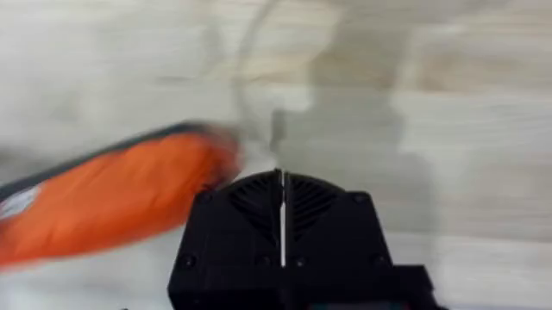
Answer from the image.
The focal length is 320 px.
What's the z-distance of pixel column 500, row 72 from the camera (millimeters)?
approx. 259 mm
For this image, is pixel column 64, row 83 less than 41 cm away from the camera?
yes
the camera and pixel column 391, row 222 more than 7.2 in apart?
yes
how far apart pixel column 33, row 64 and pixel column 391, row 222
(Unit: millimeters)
approx. 376 mm
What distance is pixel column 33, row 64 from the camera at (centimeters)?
approx. 29.7 cm
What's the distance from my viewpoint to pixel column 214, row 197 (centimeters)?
approx. 16.4 cm
